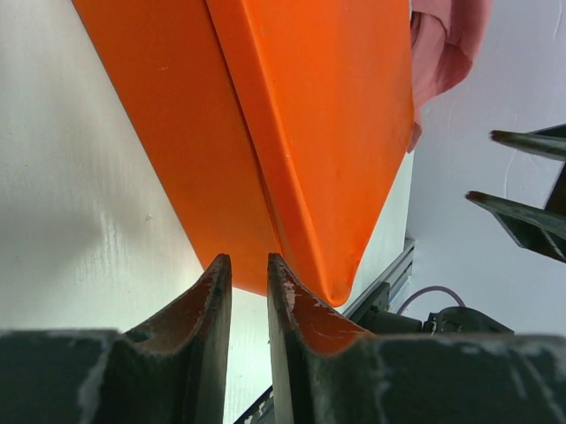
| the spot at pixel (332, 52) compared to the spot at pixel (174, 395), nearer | the spot at pixel (174, 395) |
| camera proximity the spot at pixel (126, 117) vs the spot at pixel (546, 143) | the spot at pixel (126, 117) |
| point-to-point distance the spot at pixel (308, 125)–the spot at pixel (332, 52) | 3.7 cm |
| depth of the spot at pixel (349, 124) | 17.8 cm |
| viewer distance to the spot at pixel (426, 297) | 75.3 cm |
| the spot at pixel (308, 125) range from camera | 13.7 cm |
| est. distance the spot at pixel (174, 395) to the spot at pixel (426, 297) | 77.2 cm |
